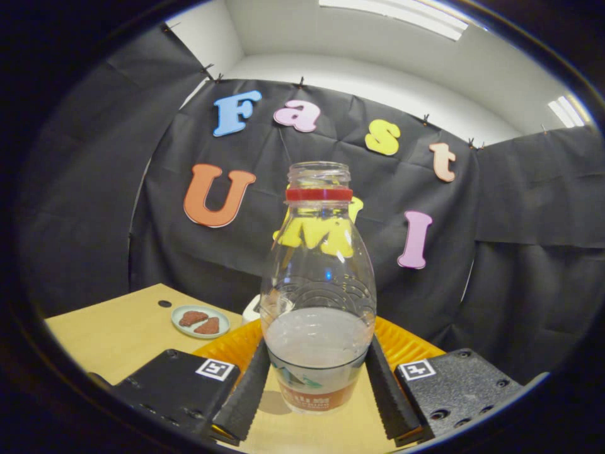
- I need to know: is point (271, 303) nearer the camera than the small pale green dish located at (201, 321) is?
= Yes.
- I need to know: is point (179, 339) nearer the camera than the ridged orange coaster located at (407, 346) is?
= No.
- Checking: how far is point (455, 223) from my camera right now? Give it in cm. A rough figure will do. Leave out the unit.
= 88
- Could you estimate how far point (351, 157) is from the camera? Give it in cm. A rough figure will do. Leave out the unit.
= 92
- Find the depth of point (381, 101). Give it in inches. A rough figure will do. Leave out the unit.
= 41
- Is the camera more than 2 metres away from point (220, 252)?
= No.
